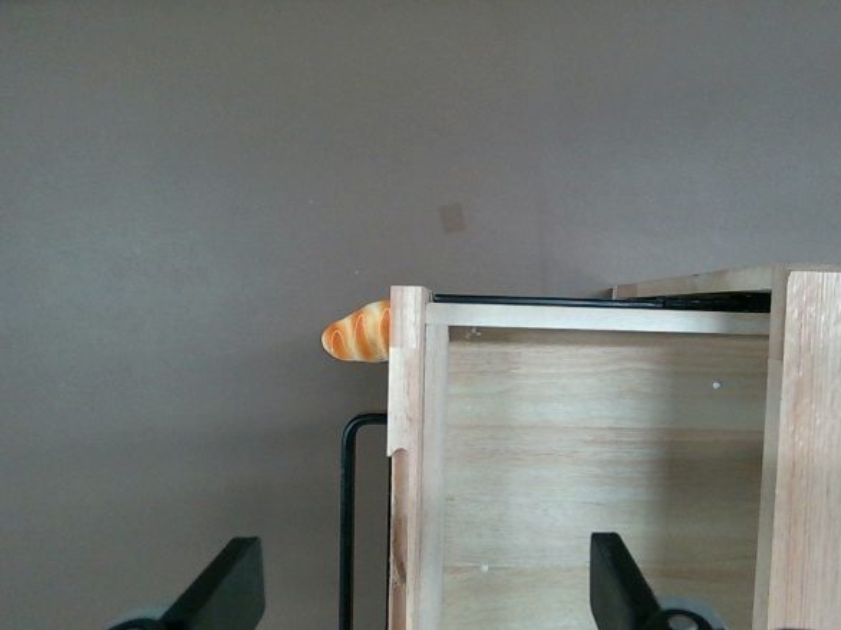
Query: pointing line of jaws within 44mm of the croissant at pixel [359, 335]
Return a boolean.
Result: false
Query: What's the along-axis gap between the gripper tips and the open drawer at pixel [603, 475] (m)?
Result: ~0.227m
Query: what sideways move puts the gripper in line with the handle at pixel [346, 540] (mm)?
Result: 60mm left
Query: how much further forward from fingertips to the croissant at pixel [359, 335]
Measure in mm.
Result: ~407mm
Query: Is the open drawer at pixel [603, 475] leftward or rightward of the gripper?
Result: right
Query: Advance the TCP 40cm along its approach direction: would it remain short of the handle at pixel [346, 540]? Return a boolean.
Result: false
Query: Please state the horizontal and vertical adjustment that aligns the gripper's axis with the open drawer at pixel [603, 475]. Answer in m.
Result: 0.115m right; 0.085m down
